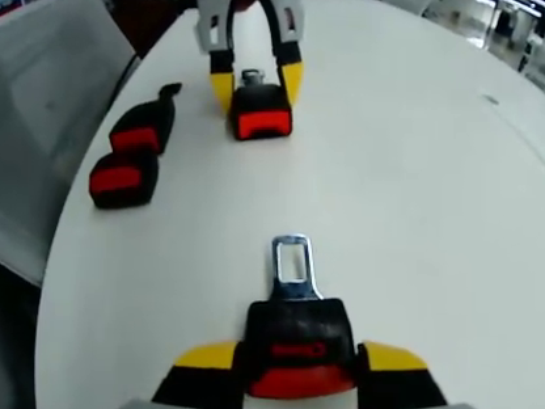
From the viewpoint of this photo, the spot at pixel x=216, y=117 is 269 mm away.
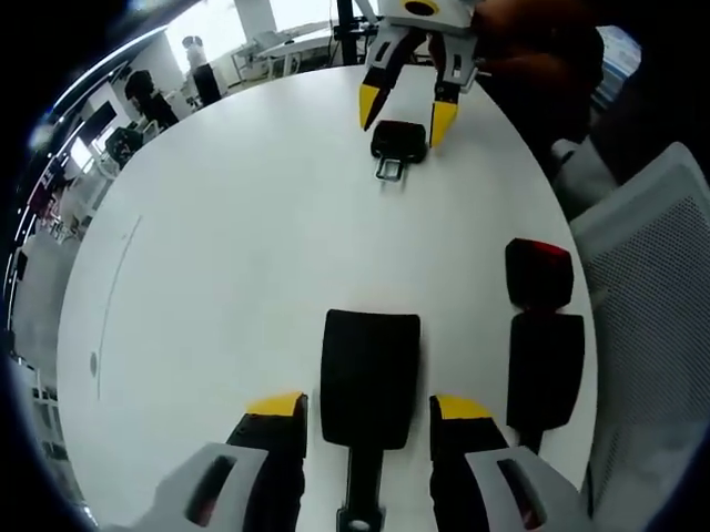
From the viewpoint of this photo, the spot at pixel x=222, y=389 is 140 mm away.
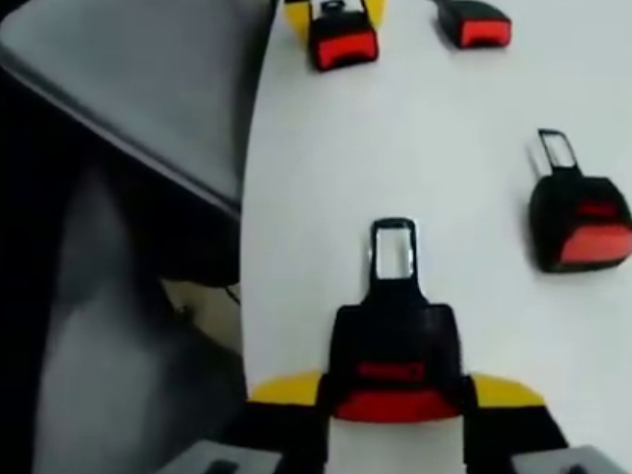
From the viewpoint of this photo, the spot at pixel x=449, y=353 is 107 mm away.
